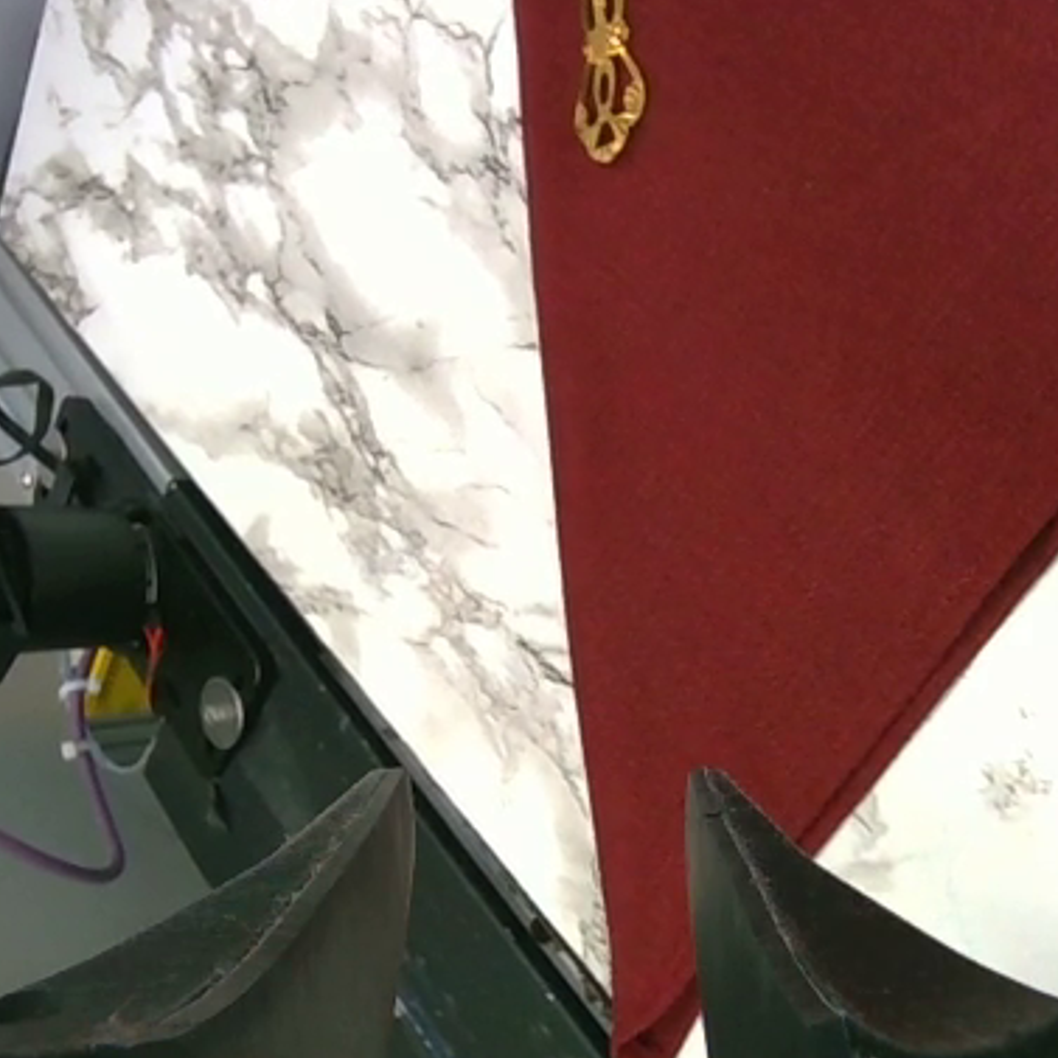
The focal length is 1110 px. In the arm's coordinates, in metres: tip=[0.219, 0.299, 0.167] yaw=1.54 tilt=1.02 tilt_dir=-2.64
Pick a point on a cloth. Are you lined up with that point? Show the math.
Cloth: pixel (930, 231)
Where the gripper would land if it went straight down: (966, 706)
Error right in the image ≈ -0.008 m
Error up in the image ≈ 0.114 m
Image right, in the arm's axes = (cos(yaw), sin(yaw)) = (cos(1.54), sin(1.54)) = (0.031, 1.000)
Image up, in the arm's axes = (-sin(yaw), cos(yaw)) = (-1.000, 0.031)
Move = error right × image right + error up × image up = -0.008 × (0.031, 1.000) + 0.114 × (-1.000, 0.031) = (-0.114, -0.004) m
Target = tip + move = (0.219, 0.299) + (-0.114, -0.004) = (0.105, 0.295) m
Length of the move = √((-0.114)² + (-0.004)²) = 0.114 m
Lined up (within 0.02 m)? 0.114 ≥ 0.02, so no
